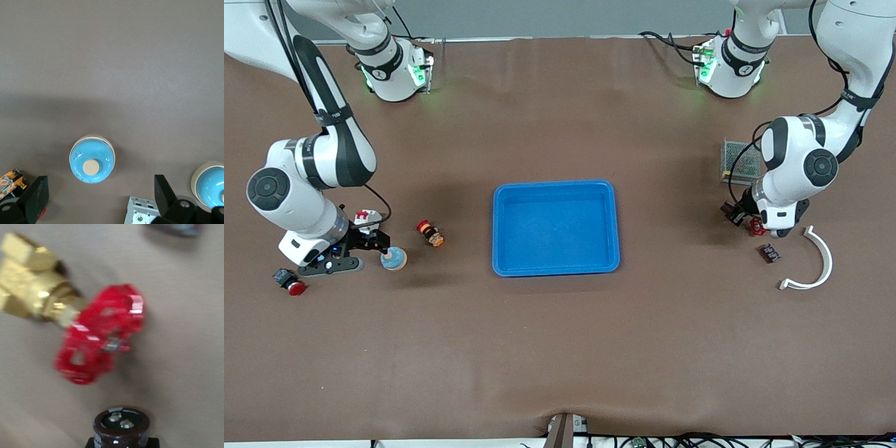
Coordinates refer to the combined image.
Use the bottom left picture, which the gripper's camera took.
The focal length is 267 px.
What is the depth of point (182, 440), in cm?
16.5
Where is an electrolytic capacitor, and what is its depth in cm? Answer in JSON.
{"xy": [119, 431], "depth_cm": 13.4}
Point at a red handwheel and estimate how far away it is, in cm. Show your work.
Position in the image: (100, 331)
Endpoints: (64, 376), (139, 292)
Size in pixels = sqrt((139 - 64)^2 + (376 - 292)^2) = 113 px
Physical size: about 4.9 cm
Distance = focal length * physical size / size in pixels = 267 * 4.9 / 113 = 11.6 cm
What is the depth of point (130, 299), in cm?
11.2
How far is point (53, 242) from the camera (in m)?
0.137
